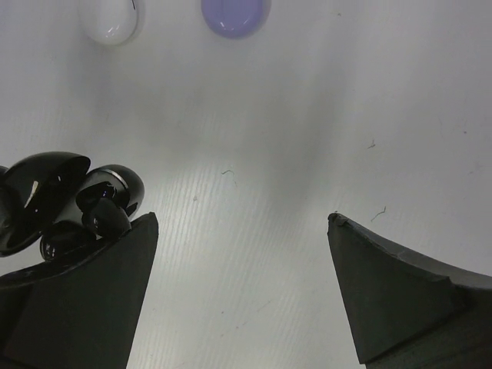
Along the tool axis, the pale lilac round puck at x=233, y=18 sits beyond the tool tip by 16.5 cm.
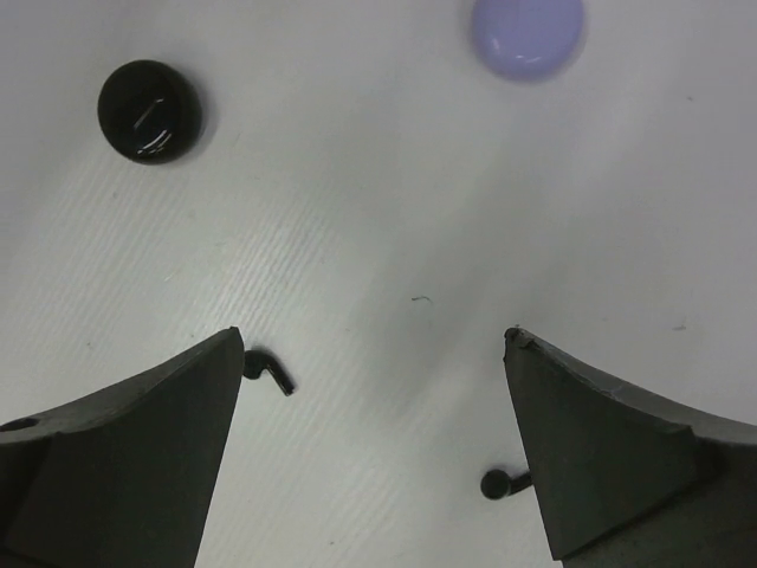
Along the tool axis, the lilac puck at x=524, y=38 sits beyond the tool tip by 12.8 cm.
